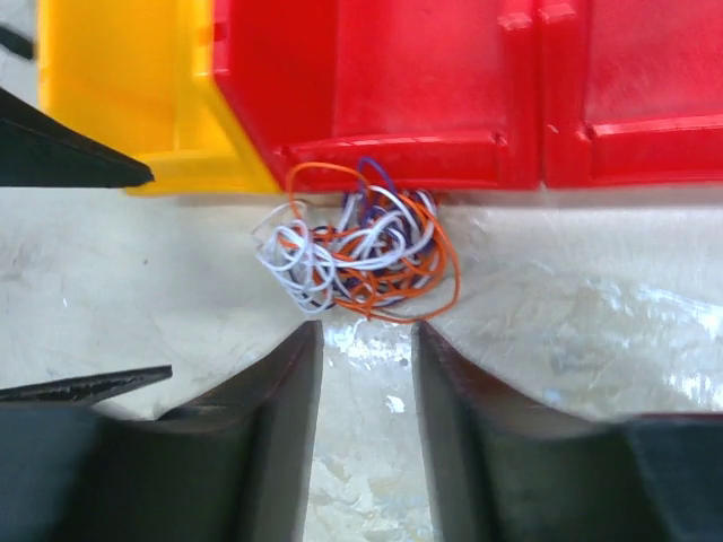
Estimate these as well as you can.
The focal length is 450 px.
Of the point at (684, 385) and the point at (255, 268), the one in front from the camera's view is the point at (684, 385).
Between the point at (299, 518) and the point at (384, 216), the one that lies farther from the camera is the point at (384, 216).
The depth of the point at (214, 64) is 17.1 cm.
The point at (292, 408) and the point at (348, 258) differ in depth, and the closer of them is the point at (292, 408).
